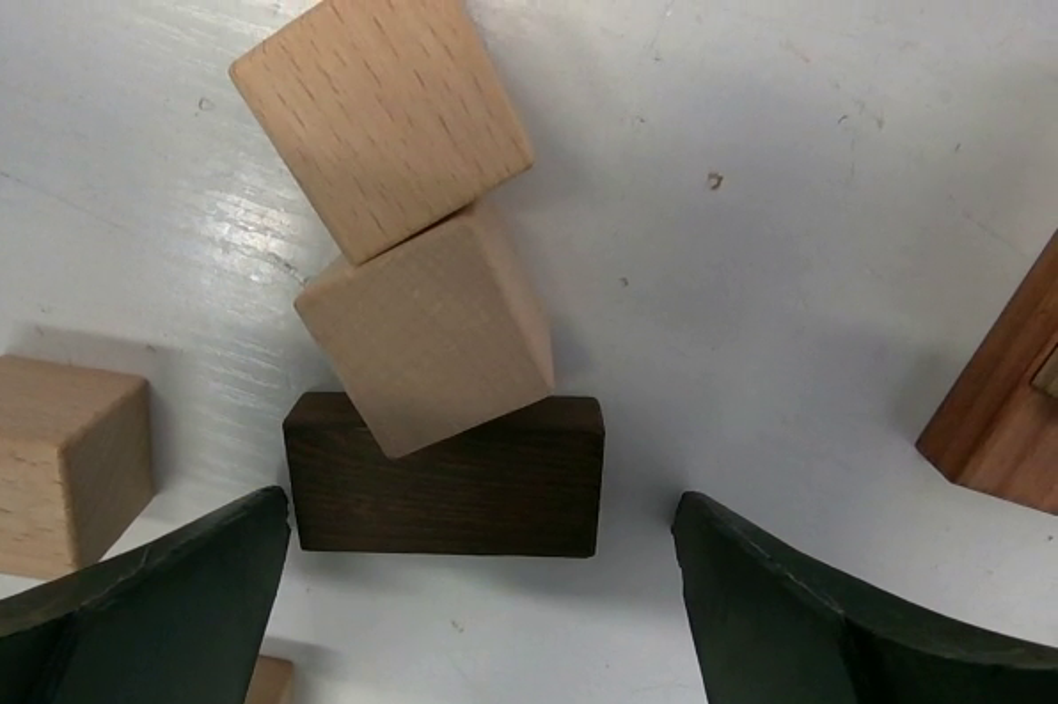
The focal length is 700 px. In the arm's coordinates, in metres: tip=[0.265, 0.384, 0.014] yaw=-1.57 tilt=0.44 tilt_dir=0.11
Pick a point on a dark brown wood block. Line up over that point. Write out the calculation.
Dark brown wood block: pixel (446, 476)
Where the gripper would land: (479, 508)
Gap right in the image ≈ -0.004 m
Gap up in the image ≈ 0.016 m
Image right, in the arm's axes = (cos(yaw), sin(yaw)) = (cos(-1.57), sin(-1.57)) = (0.001, -1.000)
Image up, in the arm's axes = (-sin(yaw), cos(yaw)) = (1.000, 0.001)
Move = gap right · image right + gap up · image up = -0.004 · (0.001, -1.000) + 0.016 · (1.000, 0.001) = (0.016, 0.004) m
New position = tip + move = (0.265, 0.384) + (0.016, 0.004) = (0.281, 0.388) m
Distance to move = √(0.016² + 0.004²) = 0.016 m
Lined up before the move (within 0.02 m)? 0.016 < 0.02, so yes
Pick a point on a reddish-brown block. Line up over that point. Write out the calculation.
Reddish-brown block: pixel (1005, 399)
Where the gripper would land: (479, 508)
Gap right in the image ≈ 0.095 m
Gap up in the image ≈ 0.031 m
Image right, in the arm's axes = (cos(yaw), sin(yaw)) = (cos(-1.57), sin(-1.57)) = (0.001, -1.000)
Image up, in the arm's axes = (-sin(yaw), cos(yaw)) = (1.000, 0.001)
Move = gap right · image right + gap up · image up = 0.095 · (0.001, -1.000) + 0.031 · (1.000, 0.001) = (0.031, -0.095) m
New position = tip + move = (0.265, 0.384) + (0.031, -0.095) = (0.296, 0.289) m
Distance to move = √(0.031² + (-0.095)²) = 0.100 m
Lined up before the move (within 0.02 m)? 0.100 ≥ 0.02, so no
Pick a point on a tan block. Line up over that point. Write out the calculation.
Tan block: pixel (425, 332)
Where the gripper would land: (479, 508)
Gap right in the image ≈ -0.004 m
Gap up in the image ≈ 0.048 m
Image right, in the arm's axes = (cos(yaw), sin(yaw)) = (cos(-1.57), sin(-1.57)) = (0.001, -1.000)
Image up, in the arm's axes = (-sin(yaw), cos(yaw)) = (1.000, 0.001)
Move = gap right · image right + gap up · image up = -0.004 · (0.001, -1.000) + 0.048 · (1.000, 0.001) = (0.048, 0.004) m
New position = tip + move = (0.265, 0.384) + (0.048, 0.004) = (0.313, 0.388) m
Distance to move = √(0.048² + 0.004²) = 0.048 m
Lined up before the move (within 0.02 m)? 0.048 ≥ 0.02, so no
